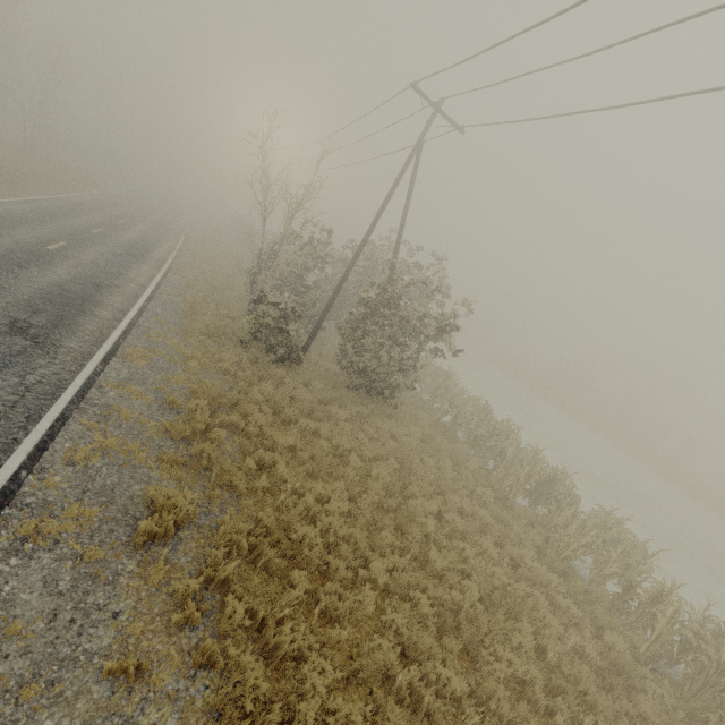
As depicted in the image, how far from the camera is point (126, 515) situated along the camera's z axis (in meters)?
5.92

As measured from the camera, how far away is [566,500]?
43.7 feet

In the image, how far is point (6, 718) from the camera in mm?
3490

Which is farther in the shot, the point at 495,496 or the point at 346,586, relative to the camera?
the point at 495,496

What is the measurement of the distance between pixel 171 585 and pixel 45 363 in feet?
19.9

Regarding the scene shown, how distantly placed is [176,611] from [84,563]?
1430mm

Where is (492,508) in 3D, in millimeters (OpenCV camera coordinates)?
(4271, 4794, 11938)

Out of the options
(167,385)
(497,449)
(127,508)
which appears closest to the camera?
(127,508)

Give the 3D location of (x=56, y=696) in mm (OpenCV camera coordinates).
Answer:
(-3188, 3471, 3771)

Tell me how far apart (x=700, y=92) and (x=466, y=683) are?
11.4 meters

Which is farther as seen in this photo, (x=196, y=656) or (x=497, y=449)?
(x=497, y=449)

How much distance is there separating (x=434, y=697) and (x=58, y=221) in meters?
23.7

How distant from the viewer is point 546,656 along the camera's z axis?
293 inches

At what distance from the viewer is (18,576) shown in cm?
454

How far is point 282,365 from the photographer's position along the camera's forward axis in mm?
14977

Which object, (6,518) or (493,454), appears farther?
(493,454)

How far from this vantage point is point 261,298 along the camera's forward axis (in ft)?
45.3

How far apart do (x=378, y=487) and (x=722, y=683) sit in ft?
26.8

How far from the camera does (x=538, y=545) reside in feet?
35.3

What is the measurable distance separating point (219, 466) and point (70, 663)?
348 centimetres

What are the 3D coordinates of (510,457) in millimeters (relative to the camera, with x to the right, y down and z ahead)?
(6197, 3965, 15195)

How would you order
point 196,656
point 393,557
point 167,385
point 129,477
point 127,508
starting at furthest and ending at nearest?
point 167,385
point 393,557
point 129,477
point 127,508
point 196,656

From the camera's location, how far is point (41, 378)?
759cm
